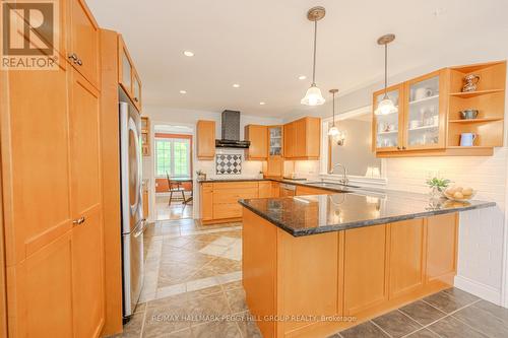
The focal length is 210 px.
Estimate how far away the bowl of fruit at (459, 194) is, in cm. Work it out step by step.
Edges: (443, 192), (474, 195)
Real size ≈ 30.0 cm
Size in the image = sqrt((474 - 443)^2 + (195 - 192)^2) = 31 px
Distance = focal length * real size / size in the image = 210 * 30.0 / 31 = 203.2 cm
